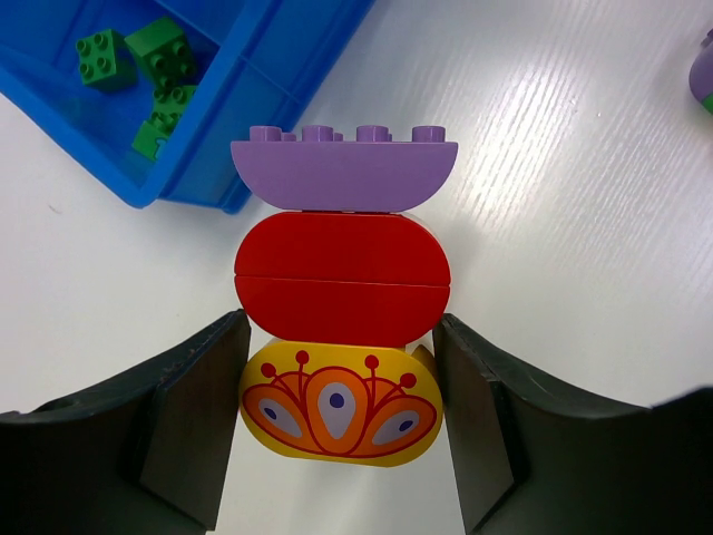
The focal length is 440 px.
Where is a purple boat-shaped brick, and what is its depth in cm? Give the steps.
Location: (325, 173)
Opposite edges: (237, 169), (450, 169)
Apparent size = 450 − 237 = 213 px
Physical size ≈ 5.8 cm
Distance = focal length × physical size ÷ apparent size = 440 × 5.8 ÷ 213 = 12.0 cm
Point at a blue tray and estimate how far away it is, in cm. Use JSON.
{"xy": [265, 52], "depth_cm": 21.6}
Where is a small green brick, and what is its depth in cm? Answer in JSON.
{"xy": [107, 69], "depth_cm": 29.3}
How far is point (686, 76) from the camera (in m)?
0.215
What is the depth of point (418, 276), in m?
0.120
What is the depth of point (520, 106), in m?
0.238
